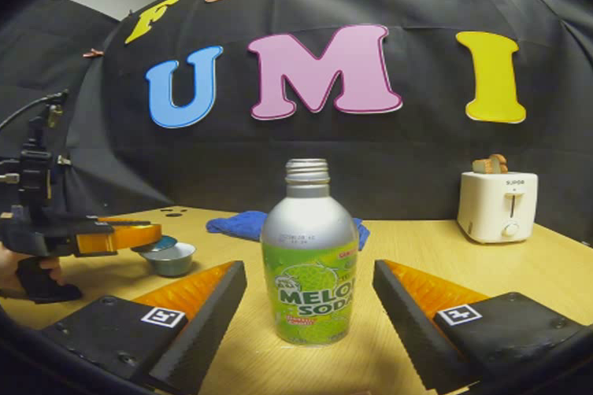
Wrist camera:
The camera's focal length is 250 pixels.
Q: I'm curious how wide the bottle is.
A: 6 centimeters
Q: Say which is more distant from the camera: the toaster or the bottle.
A: the toaster
